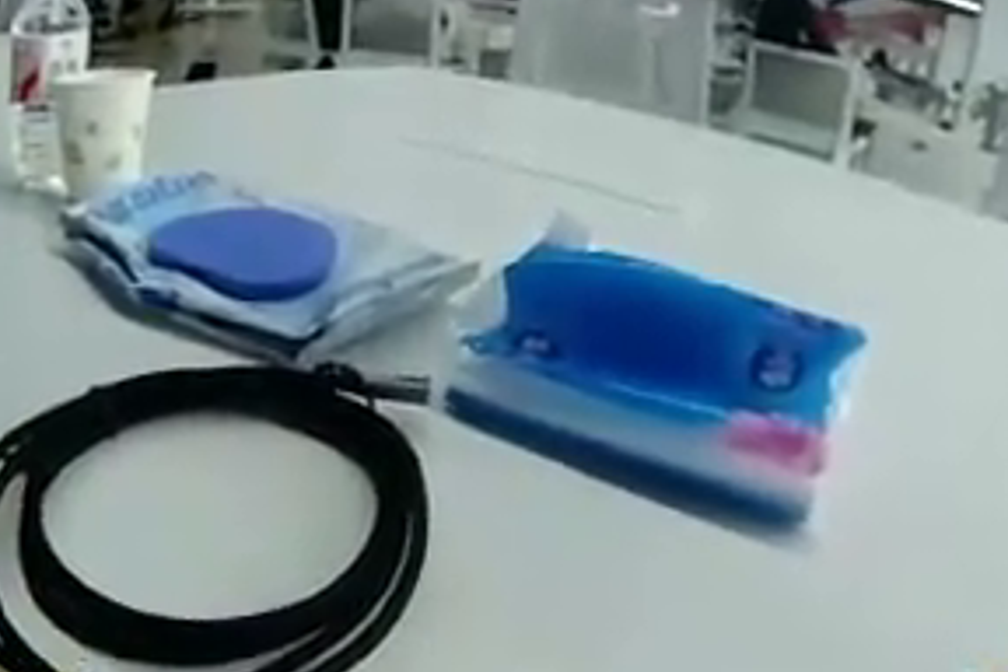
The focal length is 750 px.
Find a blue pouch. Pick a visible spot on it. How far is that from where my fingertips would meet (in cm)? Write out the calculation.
Where the fingertips would meet: pixel (585, 665), depth ~ 12.8 cm
Blue pouch: pixel (666, 383), depth ~ 25.4 cm
Ahead = object depth - fingertip depth = 25.4 - 12.8 = 12.6 cm
Right of the fingertips ~ 3.8 cm
Down from the fingertips ~ -4.8 cm
Distance = sqrt(ahead**2 + right**2 + down**2) = sqrt(12.6**2 + 3.8**2 + (-4.8)**2) = 14.0 cm
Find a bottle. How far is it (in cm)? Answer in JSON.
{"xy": [50, 36], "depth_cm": 39.8}
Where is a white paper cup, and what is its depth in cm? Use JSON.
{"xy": [96, 103], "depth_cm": 39.0}
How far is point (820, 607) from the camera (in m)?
0.201
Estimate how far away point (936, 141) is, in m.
2.714
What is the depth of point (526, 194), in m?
0.559
